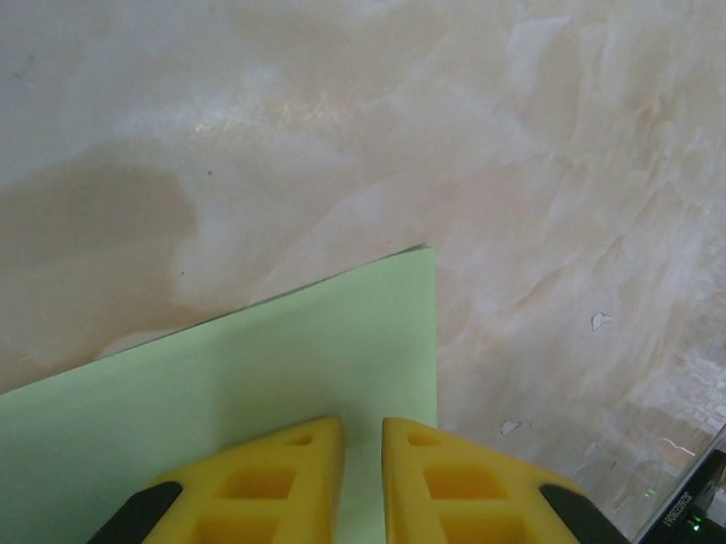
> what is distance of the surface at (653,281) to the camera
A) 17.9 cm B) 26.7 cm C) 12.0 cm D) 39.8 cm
A)
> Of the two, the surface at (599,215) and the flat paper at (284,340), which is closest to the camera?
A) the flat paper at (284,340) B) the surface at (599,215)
A)
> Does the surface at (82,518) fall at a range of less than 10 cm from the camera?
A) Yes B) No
A)
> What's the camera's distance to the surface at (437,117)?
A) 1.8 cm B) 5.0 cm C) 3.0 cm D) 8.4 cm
D)
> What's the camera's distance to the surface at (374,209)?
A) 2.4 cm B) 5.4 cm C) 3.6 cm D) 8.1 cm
D)
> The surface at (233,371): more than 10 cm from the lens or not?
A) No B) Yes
A)
